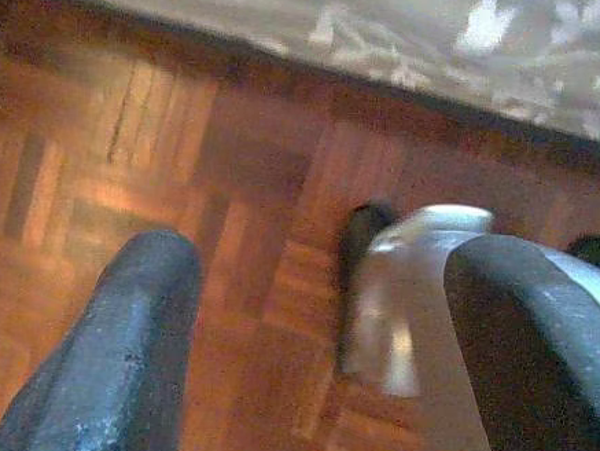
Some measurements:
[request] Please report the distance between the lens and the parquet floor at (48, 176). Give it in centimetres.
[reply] Around 62.8 cm
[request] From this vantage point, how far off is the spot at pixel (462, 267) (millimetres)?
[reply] Around 103 mm
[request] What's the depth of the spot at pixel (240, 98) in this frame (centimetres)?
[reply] Around 62.3 cm
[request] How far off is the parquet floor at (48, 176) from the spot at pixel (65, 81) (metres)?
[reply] Around 0.110 m
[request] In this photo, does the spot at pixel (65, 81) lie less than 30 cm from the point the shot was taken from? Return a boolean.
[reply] False
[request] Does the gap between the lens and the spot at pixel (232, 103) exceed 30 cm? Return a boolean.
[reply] True
